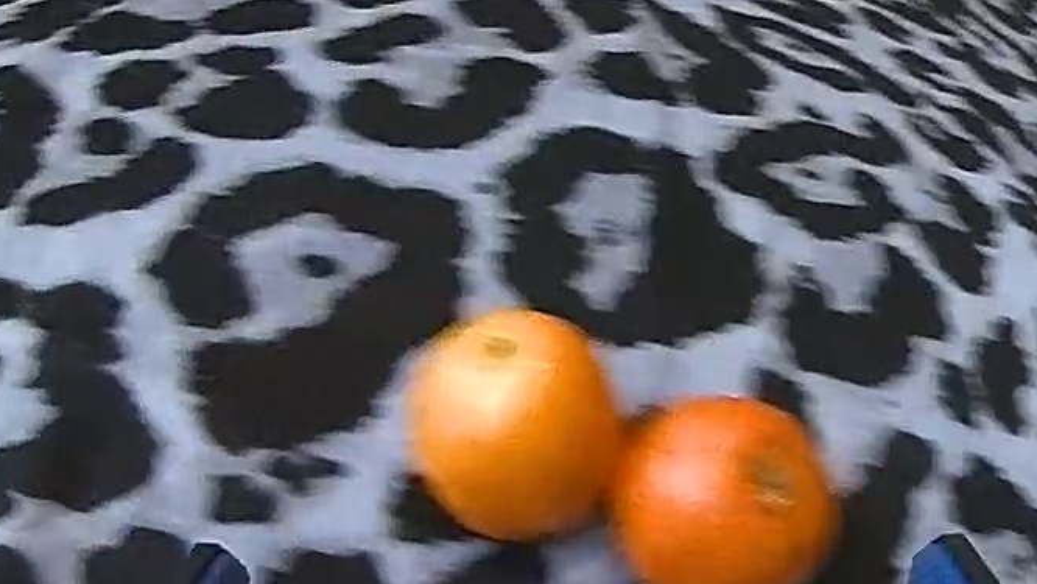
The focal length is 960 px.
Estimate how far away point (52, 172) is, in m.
0.21
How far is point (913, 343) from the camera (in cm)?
23.2
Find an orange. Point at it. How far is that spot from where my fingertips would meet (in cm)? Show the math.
Where the fingertips would meet: pixel (575, 542), depth ~ 13.1 cm
Orange: pixel (514, 427), depth ~ 15.2 cm
Forward = object depth - fingertip depth = 15.2 - 13.1 = 2.1 cm
Right of the fingertips ~ -1.0 cm
Down from the fingertips ~ -1.3 cm
Distance = sqrt(forward**2 + right**2 + down**2) = sqrt(2.1**2 + (-1.0)**2 + (-1.3)**2) = 2.7 cm
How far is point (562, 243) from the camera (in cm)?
22.8
